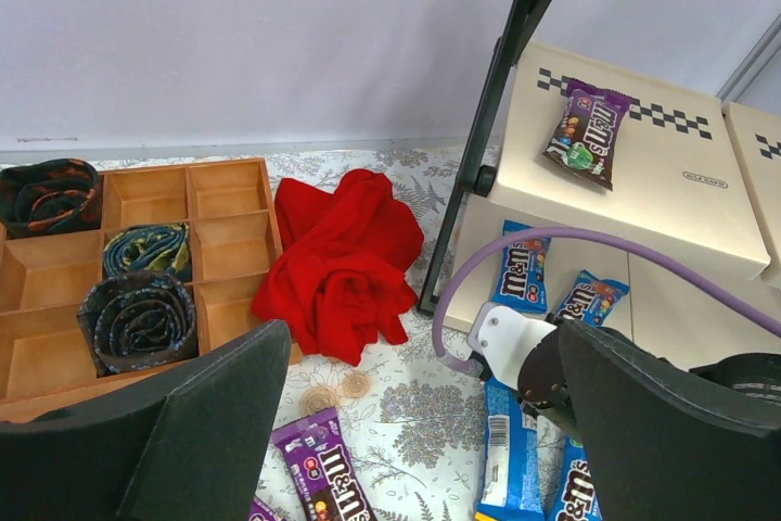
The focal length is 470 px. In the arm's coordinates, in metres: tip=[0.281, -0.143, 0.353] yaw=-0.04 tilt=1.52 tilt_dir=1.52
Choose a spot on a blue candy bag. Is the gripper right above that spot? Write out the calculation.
Blue candy bag: at (510, 502)
Going straight down, the gripper lands at: (356, 506)
Offset right in the image ~ 0.142 m
Offset up in the image ~ 0.010 m
Image right, in the arm's axes = (cos(yaw), sin(yaw)) = (cos(-0.04), sin(-0.04)) = (0.999, -0.040)
Image up, in the arm's axes = (-sin(yaw), cos(yaw)) = (0.040, 0.999)
Move = offset right * image right + offset up * image up = 0.142 * (0.999, -0.040) + 0.010 * (0.040, 0.999) = (0.142, 0.004) m
Goal = tip + move = (0.281, -0.143) + (0.142, 0.004) = (0.423, -0.139) m
Length of the move = sqrt(0.142**2 + 0.004**2) = 0.142 m
Lined up (within 0.02 m)? 0.142 >= 0.02, so no
